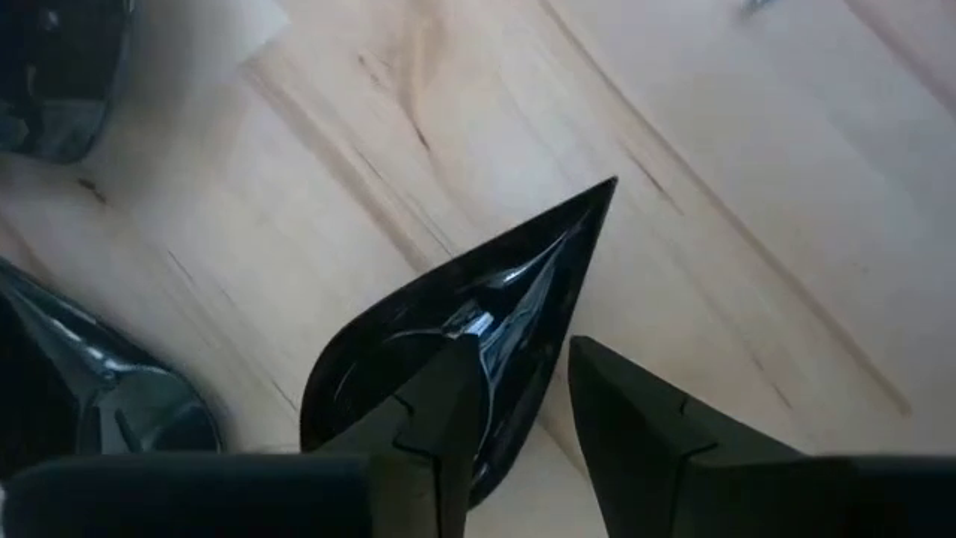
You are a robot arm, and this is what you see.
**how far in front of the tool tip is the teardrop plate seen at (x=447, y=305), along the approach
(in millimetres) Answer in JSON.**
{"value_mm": 11}

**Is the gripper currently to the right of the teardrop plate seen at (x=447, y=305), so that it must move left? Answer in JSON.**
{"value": true}

